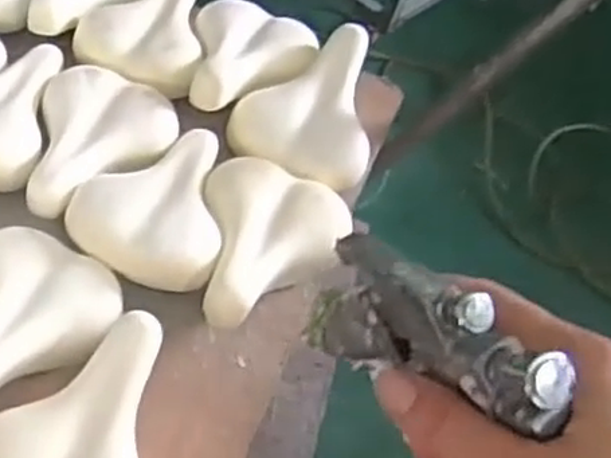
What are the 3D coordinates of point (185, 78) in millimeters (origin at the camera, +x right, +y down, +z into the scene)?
(-157, -195, 1106)

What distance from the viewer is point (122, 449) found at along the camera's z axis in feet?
2.667

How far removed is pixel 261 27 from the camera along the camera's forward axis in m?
1.190

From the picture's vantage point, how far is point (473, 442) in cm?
29.6

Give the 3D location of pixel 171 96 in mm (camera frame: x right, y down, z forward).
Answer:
(-175, -172, 1100)

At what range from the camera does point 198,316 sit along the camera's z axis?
0.966 meters

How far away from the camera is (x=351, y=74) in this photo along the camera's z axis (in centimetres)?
115.0

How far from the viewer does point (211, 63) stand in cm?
112.4

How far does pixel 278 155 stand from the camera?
3.579ft

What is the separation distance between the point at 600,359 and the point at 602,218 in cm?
144.4

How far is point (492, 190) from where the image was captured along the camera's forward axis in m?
1.795

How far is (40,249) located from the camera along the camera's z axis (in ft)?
2.914

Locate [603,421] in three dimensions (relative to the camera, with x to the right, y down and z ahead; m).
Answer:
(0.083, 0.056, 0.289)
